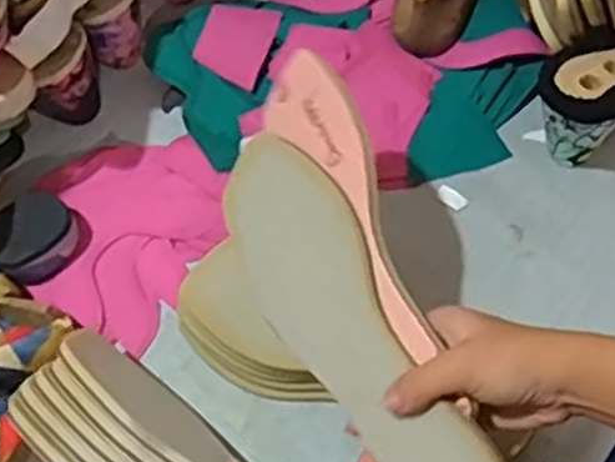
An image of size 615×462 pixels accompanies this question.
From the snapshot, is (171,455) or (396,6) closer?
(171,455)

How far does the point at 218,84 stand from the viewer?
679mm

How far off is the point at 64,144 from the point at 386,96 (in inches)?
10.62

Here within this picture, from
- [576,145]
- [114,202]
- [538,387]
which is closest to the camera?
[538,387]

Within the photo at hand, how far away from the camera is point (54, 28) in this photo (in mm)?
613

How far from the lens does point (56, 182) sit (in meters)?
0.677

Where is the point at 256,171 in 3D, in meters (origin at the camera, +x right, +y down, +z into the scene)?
(-0.029, -0.035, 0.511)

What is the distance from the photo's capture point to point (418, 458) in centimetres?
46.1

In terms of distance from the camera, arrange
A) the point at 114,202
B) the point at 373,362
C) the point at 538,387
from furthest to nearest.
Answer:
the point at 114,202, the point at 373,362, the point at 538,387

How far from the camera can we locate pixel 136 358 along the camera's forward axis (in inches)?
24.21

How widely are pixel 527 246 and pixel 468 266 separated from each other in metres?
0.045

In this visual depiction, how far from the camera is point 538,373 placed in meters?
0.432

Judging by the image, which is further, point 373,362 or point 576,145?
point 576,145

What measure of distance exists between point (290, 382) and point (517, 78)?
0.297m

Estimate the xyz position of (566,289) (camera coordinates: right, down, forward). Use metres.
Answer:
(0.183, 0.041, 0.600)

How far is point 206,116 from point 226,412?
0.225m

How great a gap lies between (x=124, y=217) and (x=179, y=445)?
212 mm

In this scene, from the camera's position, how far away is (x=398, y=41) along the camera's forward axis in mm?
692

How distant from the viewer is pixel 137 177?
0.678m

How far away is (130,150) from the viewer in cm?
69.1

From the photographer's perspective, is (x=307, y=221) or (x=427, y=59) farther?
(x=427, y=59)

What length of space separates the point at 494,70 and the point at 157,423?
366 mm

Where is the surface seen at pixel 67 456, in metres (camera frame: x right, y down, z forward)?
(-0.132, 0.125, 0.500)
